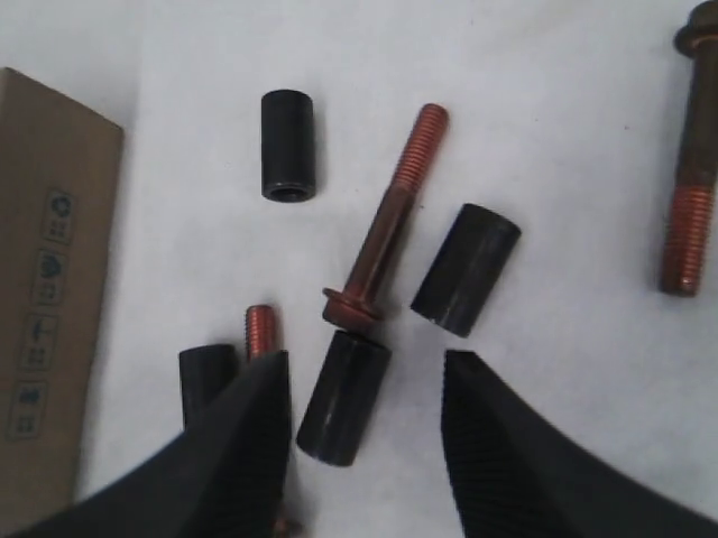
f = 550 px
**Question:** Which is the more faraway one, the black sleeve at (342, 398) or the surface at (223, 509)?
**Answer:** The black sleeve at (342, 398)

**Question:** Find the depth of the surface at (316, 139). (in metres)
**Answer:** 0.185 m

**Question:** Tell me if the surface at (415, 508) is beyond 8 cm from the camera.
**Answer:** Yes

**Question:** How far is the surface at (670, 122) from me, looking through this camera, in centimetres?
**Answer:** 14.6 cm

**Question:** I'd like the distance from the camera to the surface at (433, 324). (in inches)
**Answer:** 6.3 in

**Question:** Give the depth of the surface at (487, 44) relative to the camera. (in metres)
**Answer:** 0.169 m

